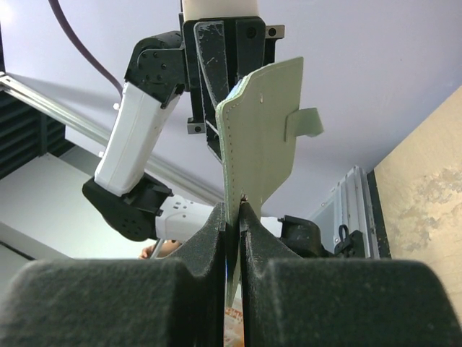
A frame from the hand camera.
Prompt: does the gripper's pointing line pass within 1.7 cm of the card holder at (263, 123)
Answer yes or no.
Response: No

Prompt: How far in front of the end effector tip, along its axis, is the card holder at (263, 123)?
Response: About 3.2 cm.

